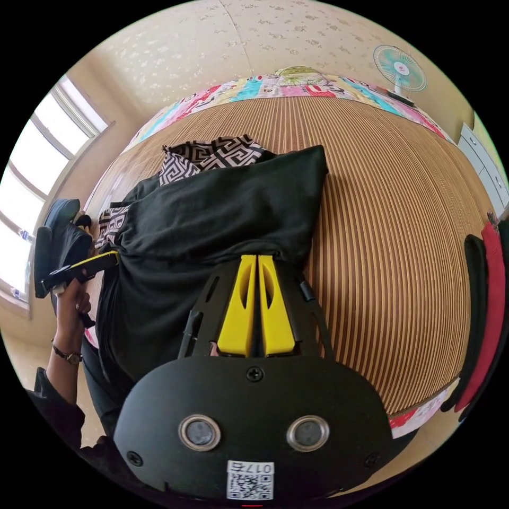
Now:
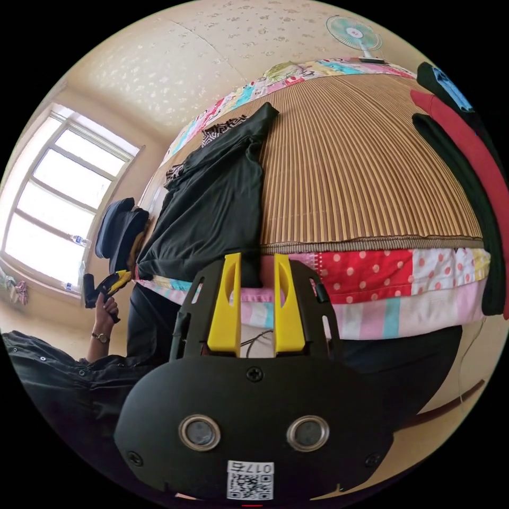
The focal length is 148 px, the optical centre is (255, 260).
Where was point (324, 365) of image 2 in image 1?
on the gripper
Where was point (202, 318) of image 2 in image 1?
on the gripper
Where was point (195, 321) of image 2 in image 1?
on the gripper
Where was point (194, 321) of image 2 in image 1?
on the gripper
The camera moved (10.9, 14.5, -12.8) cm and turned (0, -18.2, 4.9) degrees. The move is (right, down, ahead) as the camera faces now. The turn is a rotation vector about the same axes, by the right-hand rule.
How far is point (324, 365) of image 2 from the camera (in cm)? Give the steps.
Same point in image 1: it moves with the camera, so can't triangulate
Depth by eye ≈ 4.5 cm
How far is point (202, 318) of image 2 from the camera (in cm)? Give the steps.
Same point in image 1: it moves with the camera, so can't triangulate
Depth by eye ≈ 7.0 cm
